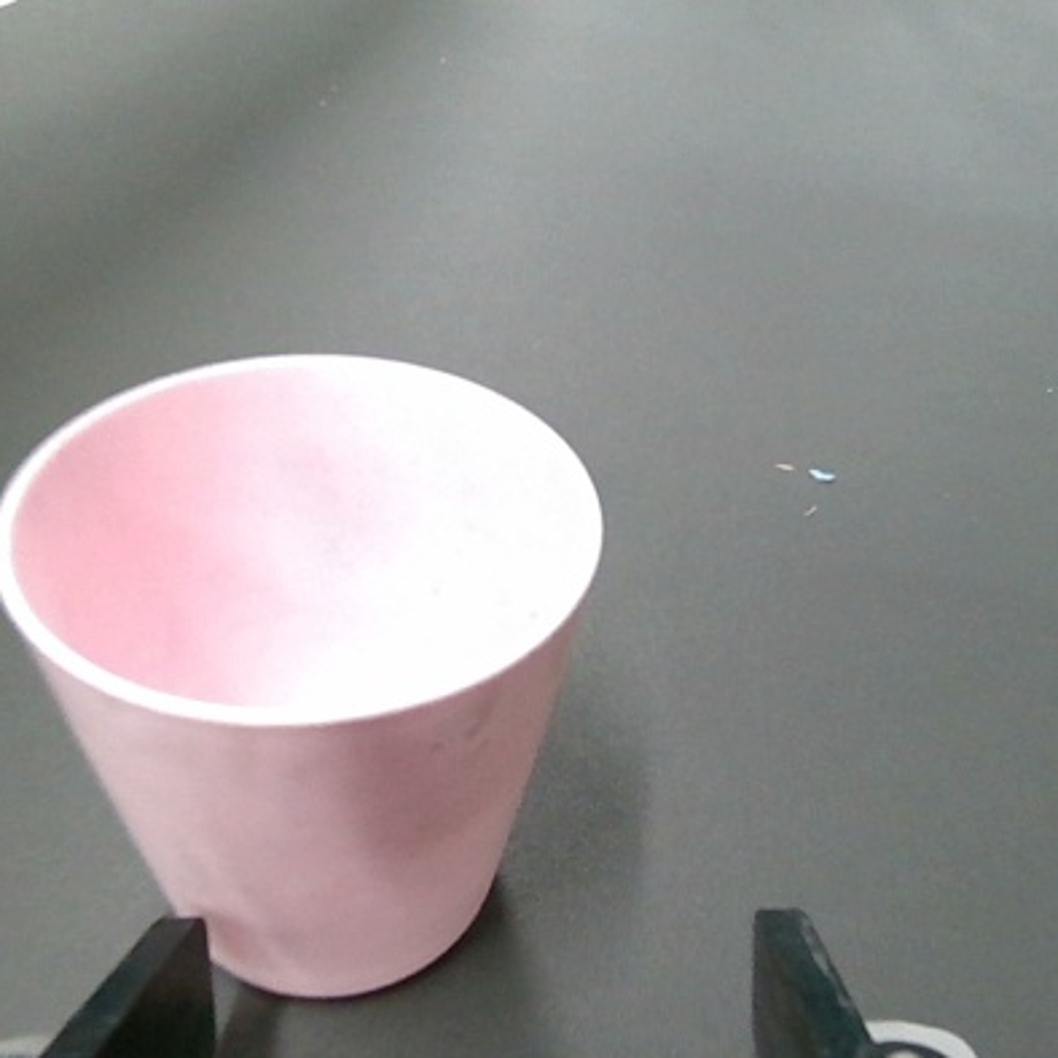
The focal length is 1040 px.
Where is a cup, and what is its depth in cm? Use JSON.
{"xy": [312, 659], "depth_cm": 19.2}
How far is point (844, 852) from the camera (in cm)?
20.1
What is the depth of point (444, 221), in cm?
41.0
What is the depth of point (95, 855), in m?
0.186
